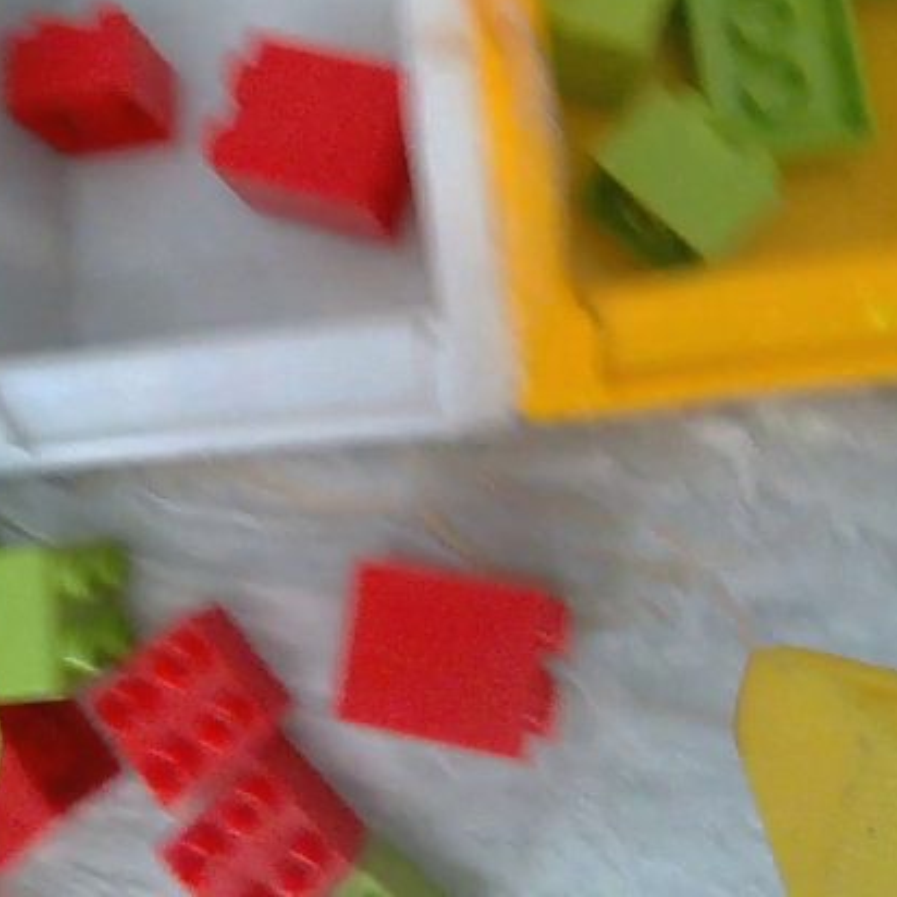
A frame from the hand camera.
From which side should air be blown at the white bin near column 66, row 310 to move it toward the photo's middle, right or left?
Left.

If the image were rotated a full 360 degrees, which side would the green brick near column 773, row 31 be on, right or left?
Right.

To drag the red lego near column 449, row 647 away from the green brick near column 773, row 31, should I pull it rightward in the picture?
No.

